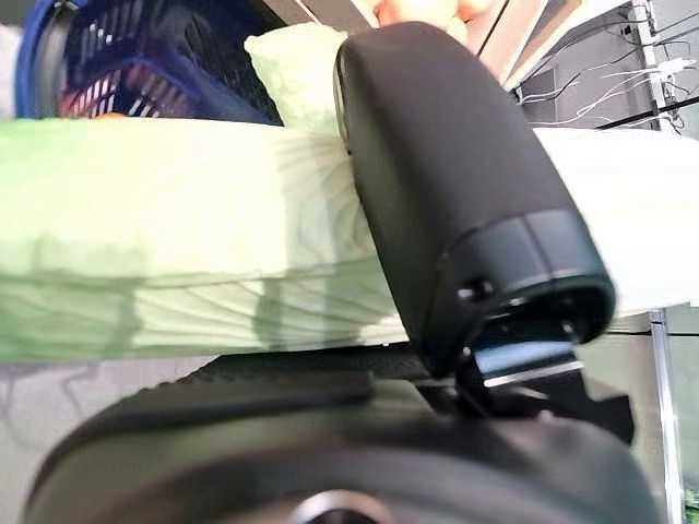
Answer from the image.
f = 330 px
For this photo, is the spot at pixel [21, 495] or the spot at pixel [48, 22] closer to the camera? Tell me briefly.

It's the spot at pixel [48, 22].

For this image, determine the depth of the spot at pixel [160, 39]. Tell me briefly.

Maybe 0.390 metres.

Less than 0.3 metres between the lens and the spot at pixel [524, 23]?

nope

